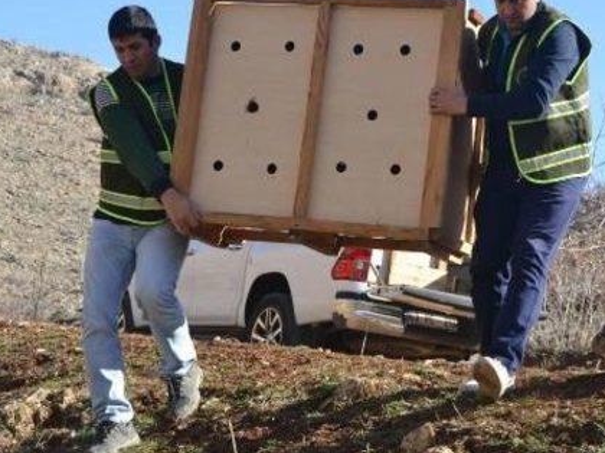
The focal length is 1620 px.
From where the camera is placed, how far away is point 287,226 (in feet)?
22.2

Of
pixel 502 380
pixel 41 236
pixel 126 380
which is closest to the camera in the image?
pixel 502 380

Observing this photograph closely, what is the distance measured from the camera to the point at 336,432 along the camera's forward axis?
22.3 ft

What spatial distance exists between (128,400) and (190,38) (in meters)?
1.84

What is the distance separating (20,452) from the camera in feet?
25.1

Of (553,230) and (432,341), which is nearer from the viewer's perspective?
(553,230)

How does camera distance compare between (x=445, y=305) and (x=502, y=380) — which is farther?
(x=445, y=305)

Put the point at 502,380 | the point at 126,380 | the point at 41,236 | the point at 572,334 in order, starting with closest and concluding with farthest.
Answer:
the point at 502,380 < the point at 126,380 < the point at 572,334 < the point at 41,236

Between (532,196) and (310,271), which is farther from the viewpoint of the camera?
(310,271)

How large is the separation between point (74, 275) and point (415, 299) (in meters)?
18.6

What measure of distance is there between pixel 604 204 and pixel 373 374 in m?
8.05

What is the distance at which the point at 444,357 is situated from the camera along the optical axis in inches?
485

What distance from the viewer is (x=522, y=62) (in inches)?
260

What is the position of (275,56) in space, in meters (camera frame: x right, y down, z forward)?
(-0.11, -0.73, 6.93)

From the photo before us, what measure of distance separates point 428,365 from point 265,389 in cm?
90

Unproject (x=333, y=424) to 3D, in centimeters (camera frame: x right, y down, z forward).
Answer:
(13, 85, 692)

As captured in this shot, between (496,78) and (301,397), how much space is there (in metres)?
1.81

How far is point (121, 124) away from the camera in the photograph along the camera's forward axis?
7013mm

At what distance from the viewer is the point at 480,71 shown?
685 cm

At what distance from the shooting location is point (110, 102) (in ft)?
23.3

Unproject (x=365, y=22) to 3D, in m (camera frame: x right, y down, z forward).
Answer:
(0.26, -0.86, 6.80)

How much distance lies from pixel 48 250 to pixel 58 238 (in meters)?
1.21

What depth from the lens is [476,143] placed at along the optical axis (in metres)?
7.07
